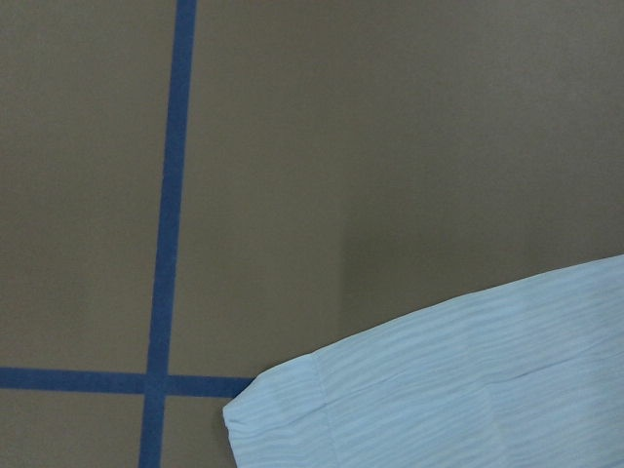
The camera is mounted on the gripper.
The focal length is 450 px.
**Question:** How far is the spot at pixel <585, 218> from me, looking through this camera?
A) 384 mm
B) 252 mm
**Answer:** B)

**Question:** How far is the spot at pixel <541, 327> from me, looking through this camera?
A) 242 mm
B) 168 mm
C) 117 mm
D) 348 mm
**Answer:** A)

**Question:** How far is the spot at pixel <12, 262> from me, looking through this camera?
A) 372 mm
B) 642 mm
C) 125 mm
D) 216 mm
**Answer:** D)

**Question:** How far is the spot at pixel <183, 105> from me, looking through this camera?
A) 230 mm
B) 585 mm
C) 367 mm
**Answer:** A)

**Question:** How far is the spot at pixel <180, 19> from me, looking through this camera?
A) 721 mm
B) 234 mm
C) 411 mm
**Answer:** B)

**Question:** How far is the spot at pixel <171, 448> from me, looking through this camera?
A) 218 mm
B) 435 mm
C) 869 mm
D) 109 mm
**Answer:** A)

